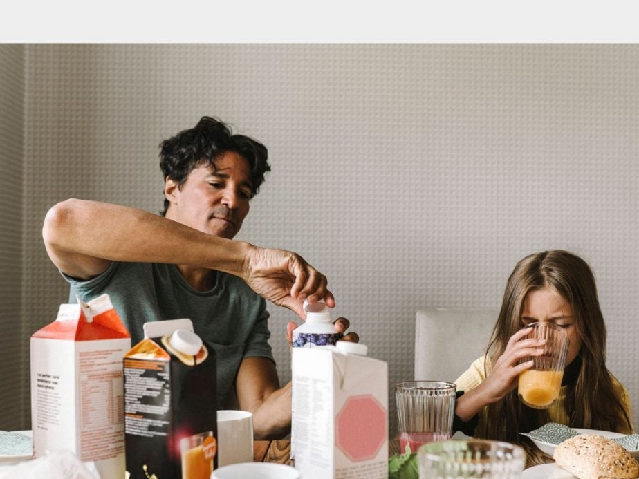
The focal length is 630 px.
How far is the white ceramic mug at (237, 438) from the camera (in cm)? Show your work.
Opposite edges: (235, 410), (235, 464)
True span ≈ 6.7 cm
Span in pixels = 464 - 410 = 54 px
Distance from the camera = focal length * true span / span in pixels = 630 * 6.7 / 54 = 78.2 cm
